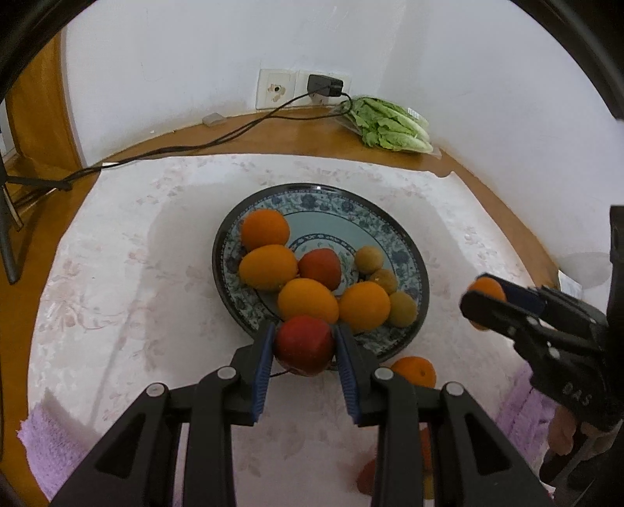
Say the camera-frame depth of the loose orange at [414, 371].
Depth: 12.5 cm.
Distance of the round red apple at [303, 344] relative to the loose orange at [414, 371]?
Around 7.8 cm.
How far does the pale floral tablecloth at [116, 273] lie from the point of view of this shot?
The depth is 15.2 cm.
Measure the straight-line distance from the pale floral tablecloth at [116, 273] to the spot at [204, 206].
About 10.6 cm apart.
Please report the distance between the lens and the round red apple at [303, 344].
10.3 cm.
